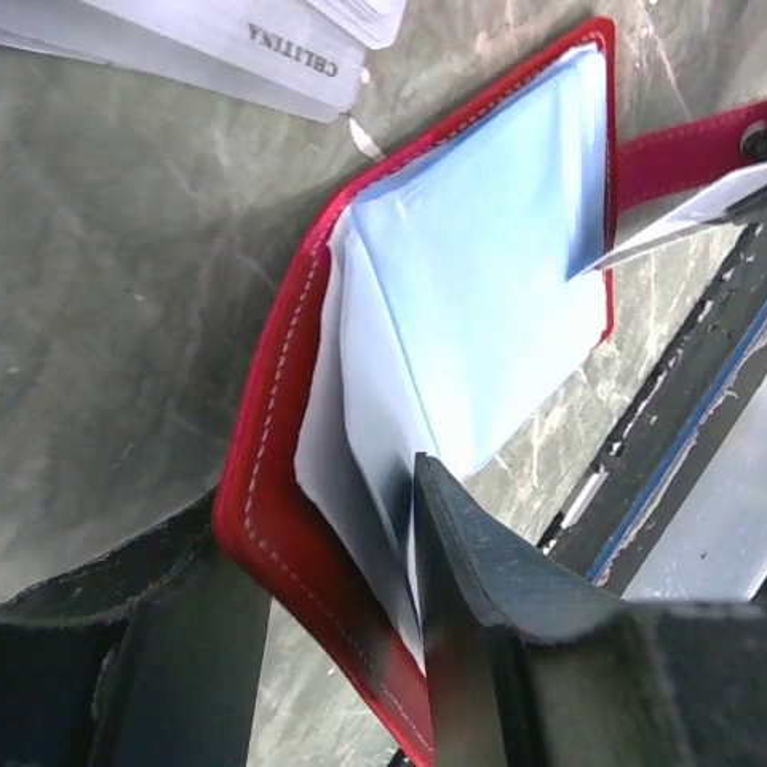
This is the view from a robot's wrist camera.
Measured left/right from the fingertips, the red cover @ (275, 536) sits 1.0 centimeters left.
